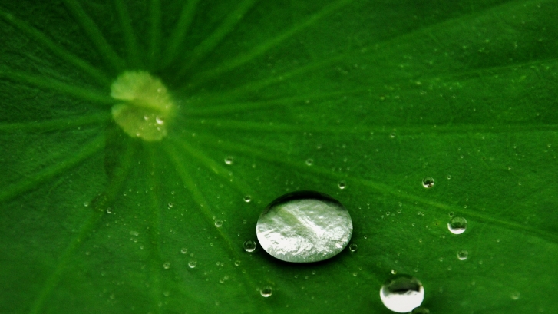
depth of the tiny water bead at (304, 227) = 4in
